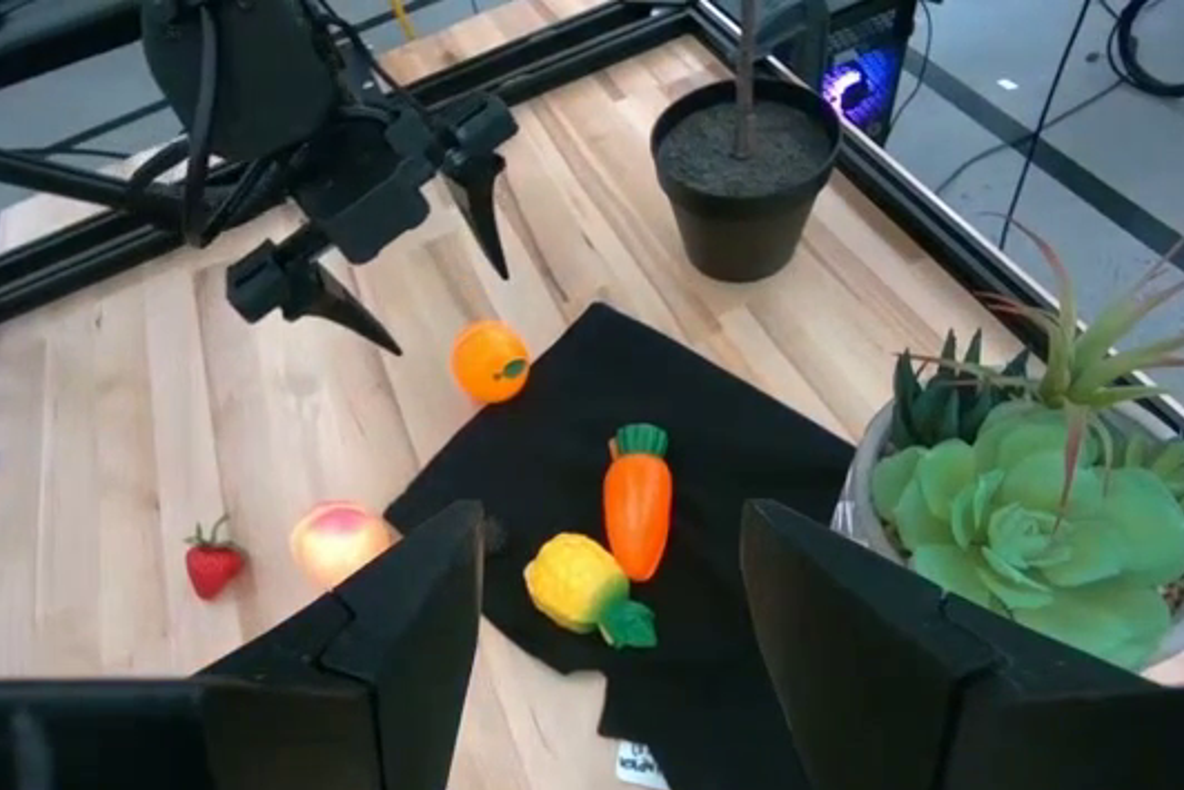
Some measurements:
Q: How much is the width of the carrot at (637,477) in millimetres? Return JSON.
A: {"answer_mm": 39}
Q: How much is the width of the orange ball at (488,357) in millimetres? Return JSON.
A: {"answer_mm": 51}
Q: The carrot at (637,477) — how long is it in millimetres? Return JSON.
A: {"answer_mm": 94}
